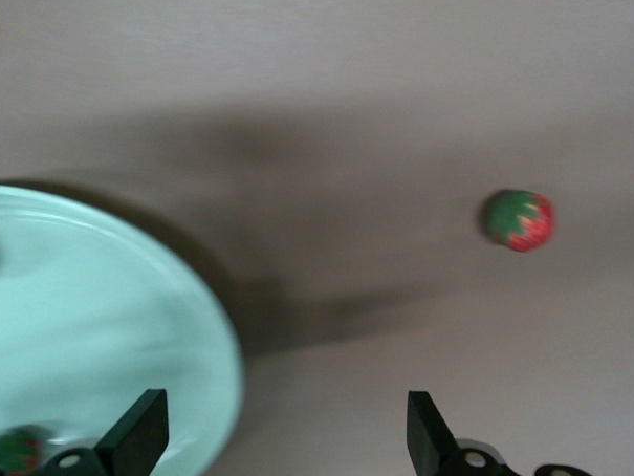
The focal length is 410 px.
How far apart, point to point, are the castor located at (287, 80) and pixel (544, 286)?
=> I can't tell, because I don't see any castor.
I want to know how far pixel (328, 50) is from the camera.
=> ~183mm
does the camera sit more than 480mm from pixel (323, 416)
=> No
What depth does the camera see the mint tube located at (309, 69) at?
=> I don't see any mint tube in this image.
